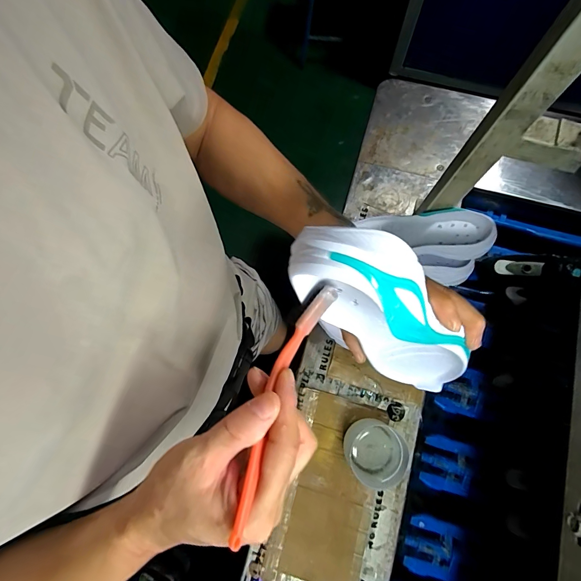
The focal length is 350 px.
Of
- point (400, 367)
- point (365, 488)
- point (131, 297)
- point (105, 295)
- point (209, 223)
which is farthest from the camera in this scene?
point (365, 488)

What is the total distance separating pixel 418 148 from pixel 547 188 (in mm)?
279

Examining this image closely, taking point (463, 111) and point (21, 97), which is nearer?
point (21, 97)

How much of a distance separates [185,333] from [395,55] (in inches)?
62.86

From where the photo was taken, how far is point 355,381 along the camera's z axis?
63.5 centimetres

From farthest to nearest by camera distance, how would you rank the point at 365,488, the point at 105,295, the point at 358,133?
the point at 358,133
the point at 365,488
the point at 105,295

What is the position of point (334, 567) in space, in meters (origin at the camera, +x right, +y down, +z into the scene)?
(0.072, 0.449, 0.560)

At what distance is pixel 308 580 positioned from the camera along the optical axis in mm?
558

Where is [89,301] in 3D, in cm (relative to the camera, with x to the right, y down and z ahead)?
(-13.3, 0.7, 22.8)

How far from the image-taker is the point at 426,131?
2.513 ft

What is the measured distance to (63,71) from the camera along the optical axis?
19.6cm

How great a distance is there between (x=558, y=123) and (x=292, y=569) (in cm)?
75.1

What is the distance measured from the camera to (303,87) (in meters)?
1.654

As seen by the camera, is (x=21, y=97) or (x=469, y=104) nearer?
(x=21, y=97)

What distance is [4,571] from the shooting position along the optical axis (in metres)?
0.251

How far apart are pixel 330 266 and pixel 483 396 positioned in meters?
0.607

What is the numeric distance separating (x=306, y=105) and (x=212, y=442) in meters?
1.760

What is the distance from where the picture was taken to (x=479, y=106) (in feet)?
2.542

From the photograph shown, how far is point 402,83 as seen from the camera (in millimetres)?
798

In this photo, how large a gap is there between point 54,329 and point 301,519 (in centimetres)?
54.7

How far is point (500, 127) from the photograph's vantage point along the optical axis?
418mm

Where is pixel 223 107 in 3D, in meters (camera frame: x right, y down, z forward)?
(-0.077, -0.208, 0.393)

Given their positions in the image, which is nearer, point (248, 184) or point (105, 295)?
point (105, 295)
